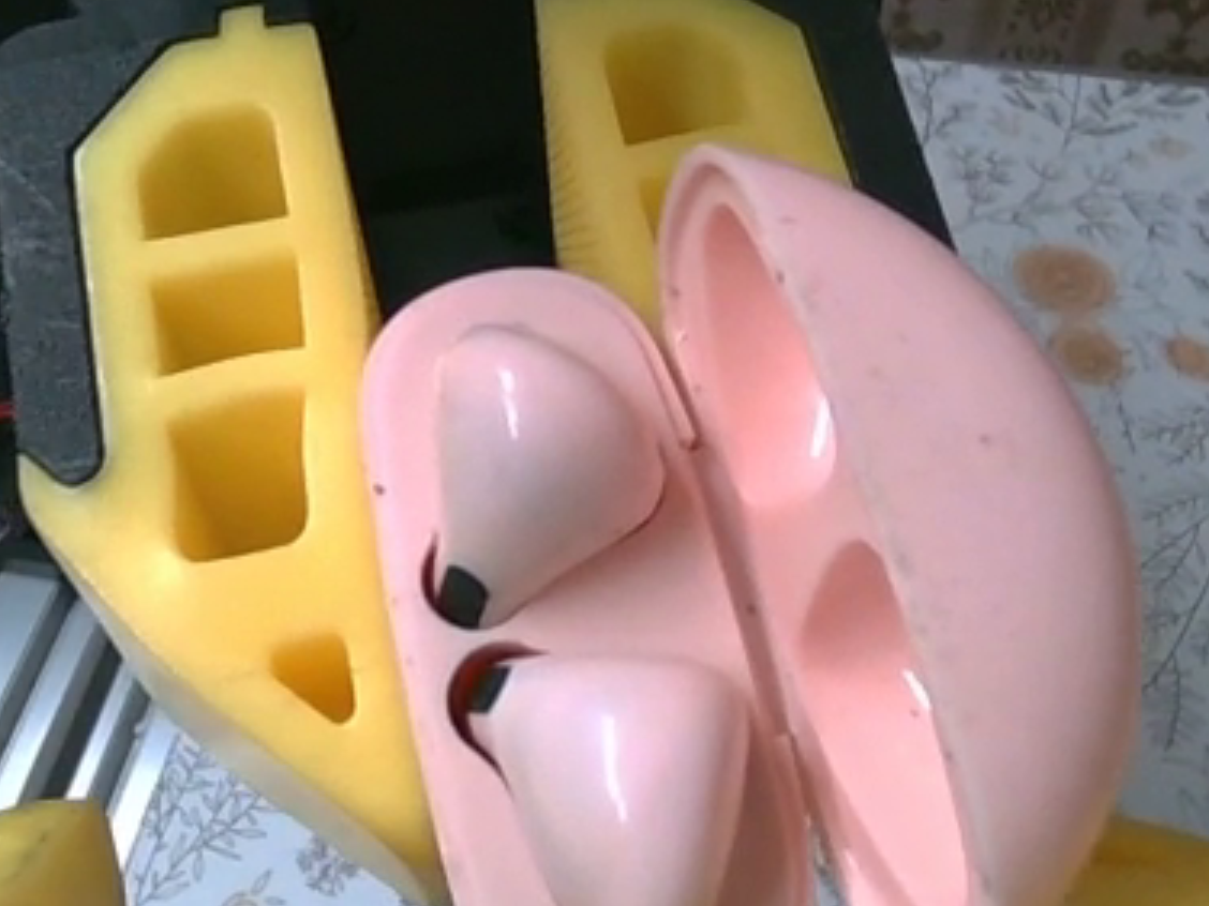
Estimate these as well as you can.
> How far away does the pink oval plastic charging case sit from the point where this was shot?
Approx. 0.060 m
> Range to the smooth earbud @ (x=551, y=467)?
Approx. 0.070 m
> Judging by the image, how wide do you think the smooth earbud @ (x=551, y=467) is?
Approx. 0.013 m
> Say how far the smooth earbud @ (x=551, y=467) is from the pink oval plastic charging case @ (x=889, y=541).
Approx. 0.019 m
